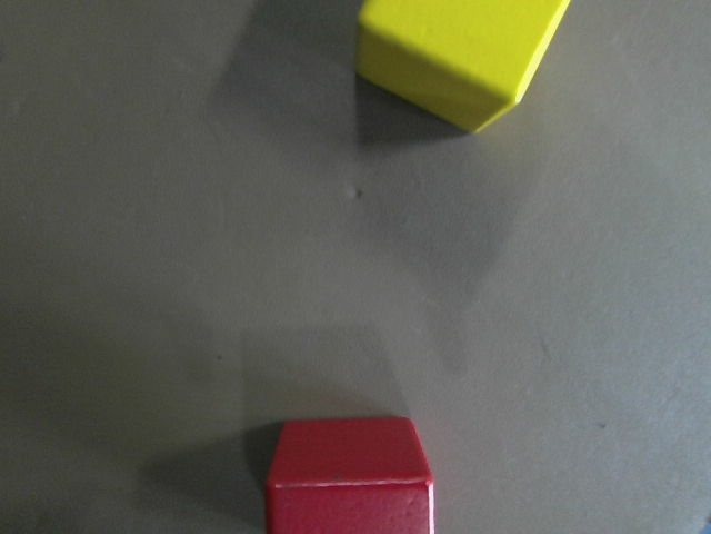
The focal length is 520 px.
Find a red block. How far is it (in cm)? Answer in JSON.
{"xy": [344, 475], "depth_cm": 15.2}
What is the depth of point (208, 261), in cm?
19.0
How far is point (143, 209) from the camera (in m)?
0.19
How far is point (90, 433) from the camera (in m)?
0.19
